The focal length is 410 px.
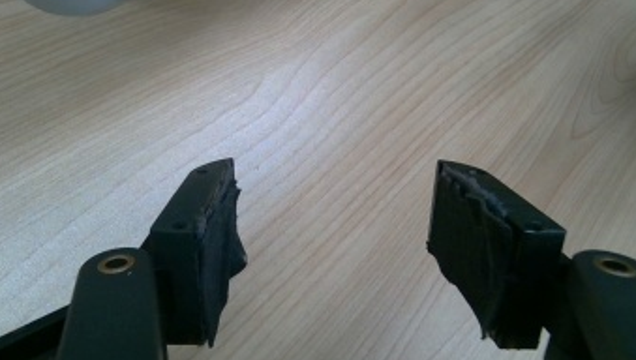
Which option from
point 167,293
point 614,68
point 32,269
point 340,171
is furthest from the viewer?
point 614,68

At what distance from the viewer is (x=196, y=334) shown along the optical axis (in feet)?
0.228

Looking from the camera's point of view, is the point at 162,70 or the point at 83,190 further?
the point at 162,70

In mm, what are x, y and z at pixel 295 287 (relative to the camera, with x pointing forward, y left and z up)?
(157, 9, -42)

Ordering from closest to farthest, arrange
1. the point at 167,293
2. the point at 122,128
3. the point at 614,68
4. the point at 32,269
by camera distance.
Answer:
the point at 167,293, the point at 32,269, the point at 122,128, the point at 614,68

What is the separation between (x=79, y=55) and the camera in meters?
0.158

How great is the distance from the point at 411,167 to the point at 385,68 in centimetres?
5.5

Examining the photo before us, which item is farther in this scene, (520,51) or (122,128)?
(520,51)

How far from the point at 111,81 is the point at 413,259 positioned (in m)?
0.147

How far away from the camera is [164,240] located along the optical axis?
0.221 ft

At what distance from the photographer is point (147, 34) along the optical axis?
17.1 centimetres

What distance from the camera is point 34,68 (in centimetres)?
14.9

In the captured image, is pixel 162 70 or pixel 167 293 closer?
pixel 167 293

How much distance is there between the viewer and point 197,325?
0.069m

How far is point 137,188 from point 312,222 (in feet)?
0.229

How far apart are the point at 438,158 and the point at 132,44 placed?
0.150m

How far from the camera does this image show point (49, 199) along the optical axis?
13.6 cm

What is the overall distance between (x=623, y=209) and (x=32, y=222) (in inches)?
11.57

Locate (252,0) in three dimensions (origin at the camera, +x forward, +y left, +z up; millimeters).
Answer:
(198, 32, 87)

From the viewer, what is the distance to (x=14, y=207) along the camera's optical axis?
0.431ft

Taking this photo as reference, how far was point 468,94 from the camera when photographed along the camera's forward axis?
0.229 metres

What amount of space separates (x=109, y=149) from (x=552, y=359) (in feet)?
0.487

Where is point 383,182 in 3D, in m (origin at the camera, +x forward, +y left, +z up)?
(0.189, -0.030, -0.001)
